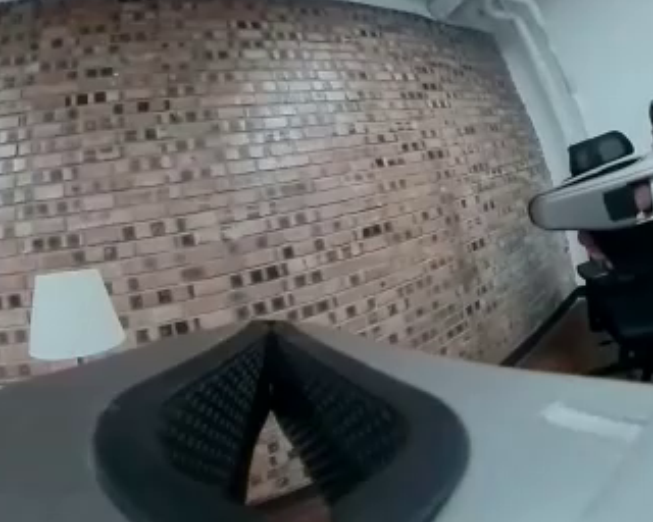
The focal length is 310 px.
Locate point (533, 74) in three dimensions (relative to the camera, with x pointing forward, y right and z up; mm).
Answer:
(2205, 1911, 1482)

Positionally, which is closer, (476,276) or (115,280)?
(115,280)

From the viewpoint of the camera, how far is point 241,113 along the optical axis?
1136mm

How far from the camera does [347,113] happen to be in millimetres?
1388

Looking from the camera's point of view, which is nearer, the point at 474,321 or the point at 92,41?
the point at 92,41

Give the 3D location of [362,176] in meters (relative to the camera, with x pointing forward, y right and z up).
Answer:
(1.410, 0.174, 0.386)

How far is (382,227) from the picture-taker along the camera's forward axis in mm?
1453

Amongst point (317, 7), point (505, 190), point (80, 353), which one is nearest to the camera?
point (80, 353)

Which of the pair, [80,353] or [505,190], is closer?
[80,353]

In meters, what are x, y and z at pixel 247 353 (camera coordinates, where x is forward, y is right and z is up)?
(0.098, -0.024, -0.030)

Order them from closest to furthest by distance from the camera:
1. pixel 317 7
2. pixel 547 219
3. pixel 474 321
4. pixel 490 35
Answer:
pixel 547 219 → pixel 317 7 → pixel 474 321 → pixel 490 35

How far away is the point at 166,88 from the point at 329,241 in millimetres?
936

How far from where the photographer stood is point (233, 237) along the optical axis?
1.124m

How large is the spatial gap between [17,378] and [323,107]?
166.4 cm

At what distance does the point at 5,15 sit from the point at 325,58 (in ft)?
5.247

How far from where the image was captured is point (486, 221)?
6.055 feet

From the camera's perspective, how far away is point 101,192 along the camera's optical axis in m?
0.888

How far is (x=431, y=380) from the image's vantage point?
3.13 inches

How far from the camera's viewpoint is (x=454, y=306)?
1.662 meters

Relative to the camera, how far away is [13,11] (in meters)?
0.608

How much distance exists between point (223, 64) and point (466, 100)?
5.371ft

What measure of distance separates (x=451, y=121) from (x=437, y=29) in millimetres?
810

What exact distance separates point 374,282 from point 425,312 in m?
0.344
